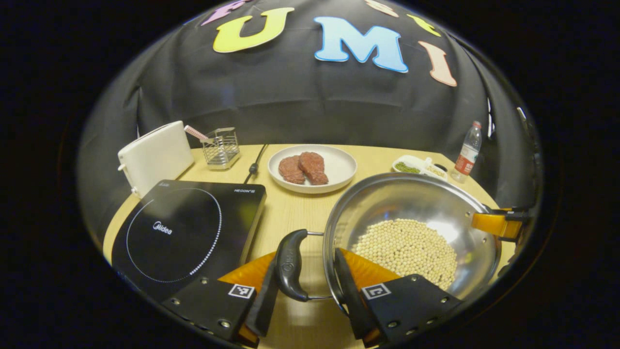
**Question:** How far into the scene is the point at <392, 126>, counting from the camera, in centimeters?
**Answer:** Approx. 53.0 cm.

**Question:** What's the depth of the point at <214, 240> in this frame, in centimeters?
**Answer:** Approx. 14.6 cm.

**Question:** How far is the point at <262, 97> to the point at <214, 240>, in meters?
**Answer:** Approx. 0.533 m.

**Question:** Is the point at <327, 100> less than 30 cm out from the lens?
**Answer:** No.

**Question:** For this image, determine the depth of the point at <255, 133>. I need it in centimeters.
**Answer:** Approx. 55.5 cm.

